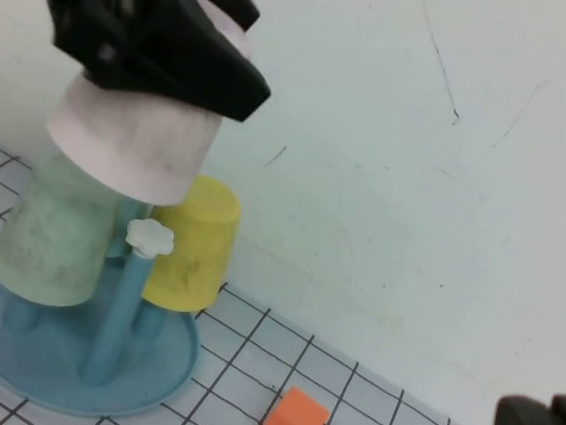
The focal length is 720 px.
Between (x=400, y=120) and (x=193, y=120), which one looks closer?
(x=193, y=120)

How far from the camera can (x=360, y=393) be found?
55.8 centimetres

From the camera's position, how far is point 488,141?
0.477 metres

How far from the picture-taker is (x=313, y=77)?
0.496 metres

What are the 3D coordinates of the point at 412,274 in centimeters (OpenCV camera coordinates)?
(9.5, 4.6, 53.6)

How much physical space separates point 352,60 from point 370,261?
5.93 inches

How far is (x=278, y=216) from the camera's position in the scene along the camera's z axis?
0.550m

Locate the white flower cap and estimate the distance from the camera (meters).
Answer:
(150,238), 0.391 meters

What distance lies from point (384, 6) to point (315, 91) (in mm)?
71

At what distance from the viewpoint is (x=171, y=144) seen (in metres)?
0.309

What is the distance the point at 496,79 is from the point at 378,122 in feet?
0.258

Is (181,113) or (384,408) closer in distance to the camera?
(181,113)

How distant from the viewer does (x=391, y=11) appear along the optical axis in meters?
0.463

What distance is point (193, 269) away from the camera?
45.0 centimetres

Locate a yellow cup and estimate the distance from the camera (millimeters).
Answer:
(192, 245), 441 millimeters

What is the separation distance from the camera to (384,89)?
0.484m

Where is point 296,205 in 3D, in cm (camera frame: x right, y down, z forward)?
(1.0, -0.5, 54.1)

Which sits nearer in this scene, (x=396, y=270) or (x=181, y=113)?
(x=181, y=113)

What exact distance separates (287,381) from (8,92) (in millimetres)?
321
